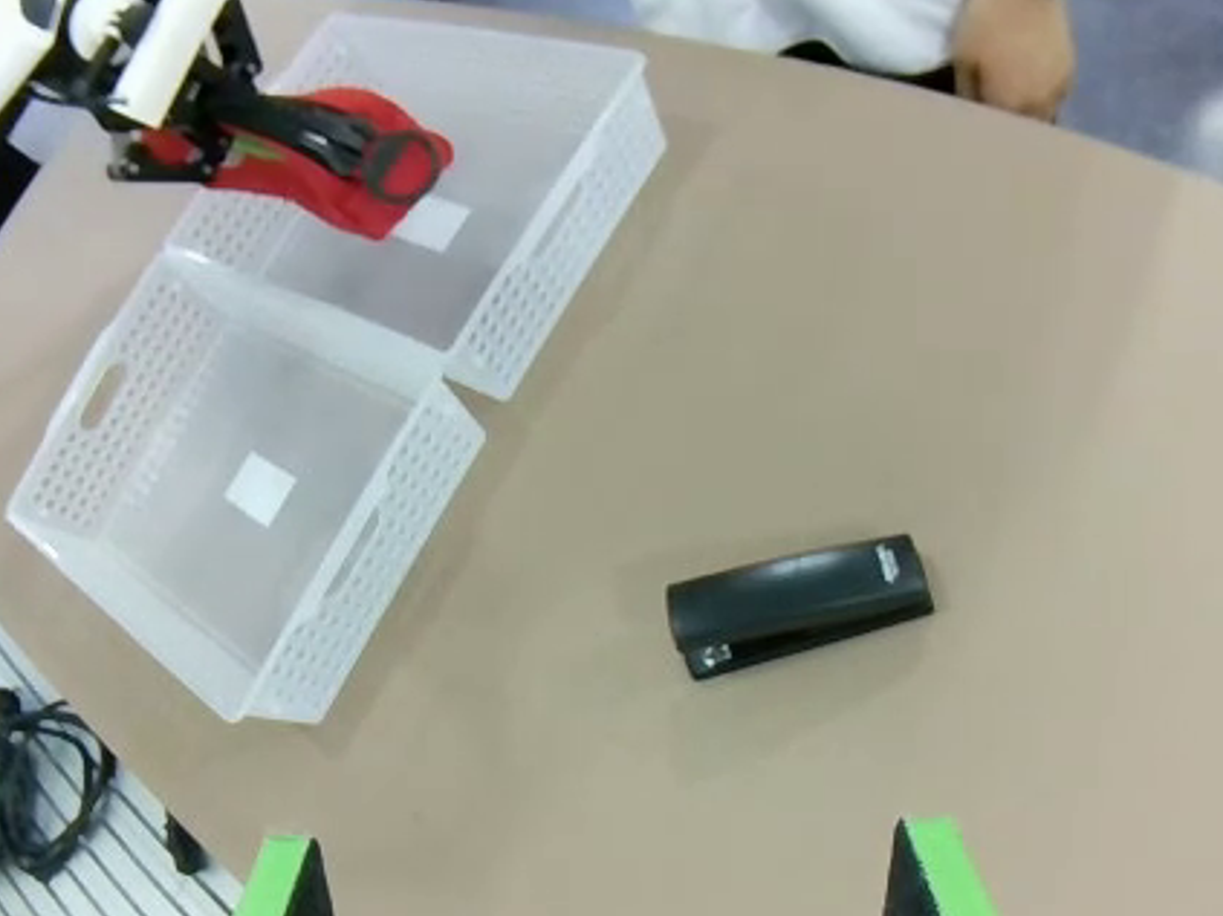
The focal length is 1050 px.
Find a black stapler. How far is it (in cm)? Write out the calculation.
Pixel: (738, 619)
Opposite edges: (675, 635), (920, 567)
Size in the image = sqrt((920 - 675)**2 + (635 - 567)**2) = 254 px
Actual size ~ 11.2 cm
Distance from the camera = focal length * actual size / size in the image = 1050 * 11.2 / 254 = 46.3 cm
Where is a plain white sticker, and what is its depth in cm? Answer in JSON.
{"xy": [261, 484], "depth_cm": 65.1}
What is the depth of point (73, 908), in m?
0.79
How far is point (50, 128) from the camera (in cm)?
238.9
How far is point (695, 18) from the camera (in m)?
0.68
